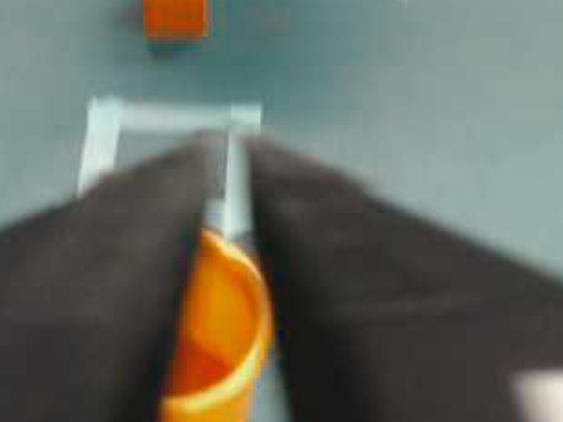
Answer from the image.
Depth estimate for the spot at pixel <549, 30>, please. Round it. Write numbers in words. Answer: forty-nine centimetres
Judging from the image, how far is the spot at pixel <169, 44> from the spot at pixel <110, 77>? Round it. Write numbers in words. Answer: three centimetres
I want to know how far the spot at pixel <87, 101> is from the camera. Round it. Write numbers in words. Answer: forty-five centimetres
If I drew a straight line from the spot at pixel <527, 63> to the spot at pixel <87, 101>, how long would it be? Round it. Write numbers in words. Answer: eighteen centimetres
